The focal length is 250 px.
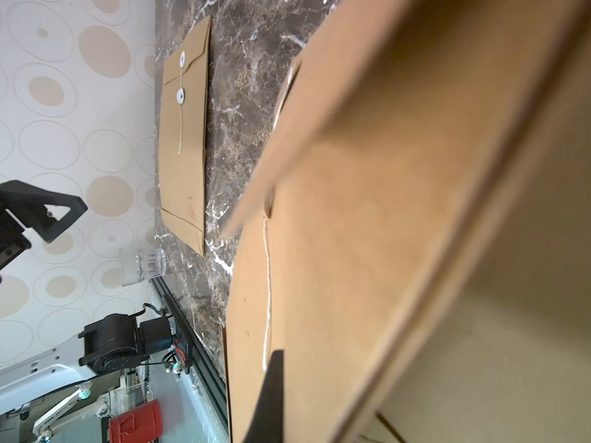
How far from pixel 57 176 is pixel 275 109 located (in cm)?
66.5

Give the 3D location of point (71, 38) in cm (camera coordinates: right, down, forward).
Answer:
(-52.1, -39.7, 56.1)

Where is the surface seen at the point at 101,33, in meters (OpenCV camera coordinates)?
(-0.476, -0.429, 0.593)

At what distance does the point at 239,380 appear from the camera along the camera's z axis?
0.698ft

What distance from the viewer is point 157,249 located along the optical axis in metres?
0.613

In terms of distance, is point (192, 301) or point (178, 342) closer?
point (192, 301)

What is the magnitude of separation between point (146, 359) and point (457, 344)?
548 millimetres

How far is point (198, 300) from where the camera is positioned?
17.10 inches

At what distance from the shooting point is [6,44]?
503 mm

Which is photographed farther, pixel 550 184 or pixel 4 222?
pixel 4 222

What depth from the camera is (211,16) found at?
1.132 ft

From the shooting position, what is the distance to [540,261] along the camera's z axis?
0.105 m

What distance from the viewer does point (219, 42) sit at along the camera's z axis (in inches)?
12.99

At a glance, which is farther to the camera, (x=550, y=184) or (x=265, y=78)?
(x=265, y=78)

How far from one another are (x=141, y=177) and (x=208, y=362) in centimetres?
53.9

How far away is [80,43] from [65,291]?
22.73 inches

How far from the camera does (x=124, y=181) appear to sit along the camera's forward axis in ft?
2.224

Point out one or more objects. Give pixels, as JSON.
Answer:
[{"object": "clear glass", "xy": [143, 264]}]
